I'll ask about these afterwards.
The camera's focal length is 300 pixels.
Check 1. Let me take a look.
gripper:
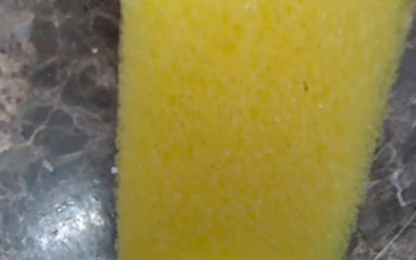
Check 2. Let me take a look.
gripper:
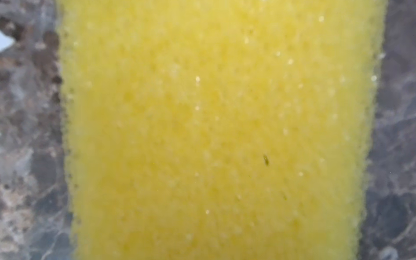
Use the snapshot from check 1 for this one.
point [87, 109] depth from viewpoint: 3.7 inches
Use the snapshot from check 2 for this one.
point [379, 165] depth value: 3.6 inches
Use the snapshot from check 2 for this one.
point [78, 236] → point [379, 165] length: 3.8 inches
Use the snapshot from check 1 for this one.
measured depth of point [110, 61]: 3.6 inches
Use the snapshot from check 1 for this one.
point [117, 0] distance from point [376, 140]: 3.7 inches
